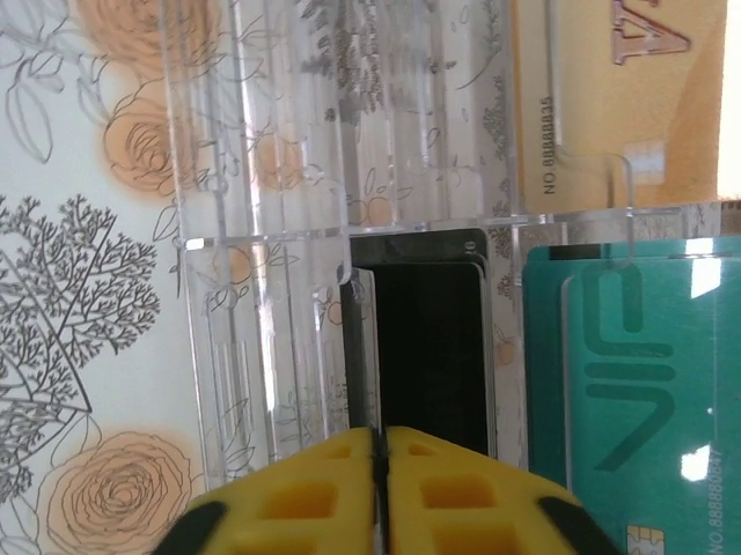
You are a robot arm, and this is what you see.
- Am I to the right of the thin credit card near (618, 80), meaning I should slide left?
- no
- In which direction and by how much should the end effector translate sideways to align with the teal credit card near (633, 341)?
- 6.1cm right, more or less.
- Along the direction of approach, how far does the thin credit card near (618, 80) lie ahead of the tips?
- Roughly 4.5cm.
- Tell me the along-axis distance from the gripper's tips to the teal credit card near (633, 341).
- Roughly 2.1cm ahead of the tips.
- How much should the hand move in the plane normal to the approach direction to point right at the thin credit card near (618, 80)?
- Go 5.7cm right and 6.9cm up.
